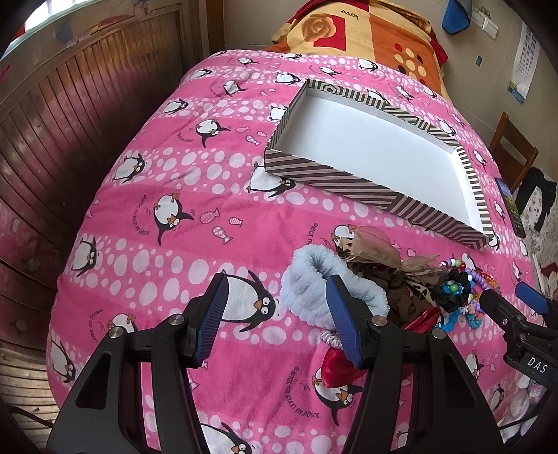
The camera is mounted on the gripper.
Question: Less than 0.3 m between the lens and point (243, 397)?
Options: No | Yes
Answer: Yes

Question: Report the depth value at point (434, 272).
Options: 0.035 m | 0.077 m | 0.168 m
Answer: 0.168 m

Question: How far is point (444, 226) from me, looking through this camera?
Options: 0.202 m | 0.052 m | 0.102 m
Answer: 0.202 m

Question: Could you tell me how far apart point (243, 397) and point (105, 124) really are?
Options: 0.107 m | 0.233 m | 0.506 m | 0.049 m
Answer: 0.506 m

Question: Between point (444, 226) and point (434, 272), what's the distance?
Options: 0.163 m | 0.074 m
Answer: 0.074 m

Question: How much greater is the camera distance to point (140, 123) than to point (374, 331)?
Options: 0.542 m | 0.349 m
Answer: 0.349 m

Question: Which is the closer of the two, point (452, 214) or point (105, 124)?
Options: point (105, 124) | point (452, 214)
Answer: point (452, 214)

